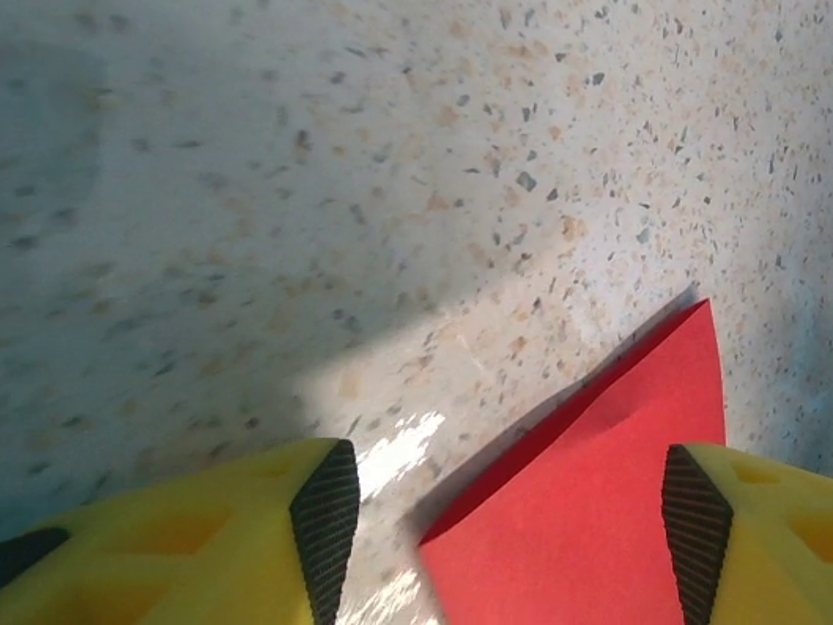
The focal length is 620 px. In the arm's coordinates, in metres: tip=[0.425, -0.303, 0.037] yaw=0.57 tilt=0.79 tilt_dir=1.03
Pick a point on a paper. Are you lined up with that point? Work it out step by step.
Paper: at (605, 499)
Going straight down, the gripper lands at: (423, 421)
Error right in the image ≈ 0.049 m
Error up in the image ≈ -0.034 m
Image right, in the arm's axes = (cos(yaw), sin(yaw)) = (cos(0.57), sin(0.57)) = (0.842, 0.540)
Image up, in the arm's axes = (-sin(yaw), cos(yaw)) = (-0.540, 0.842)
Move = error right · image right + error up · image up = 0.049 · (0.842, 0.540) + (-0.034) · (-0.540, 0.842) = (0.060, -0.002) m
New position = tip + move = (0.425, -0.303) + (0.060, -0.002) = (0.485, -0.305) m
Length of the move = √(0.060² + (-0.002)²) = 0.060 m
Lined up (within 0.02 m)? 0.060 ≥ 0.02, so no
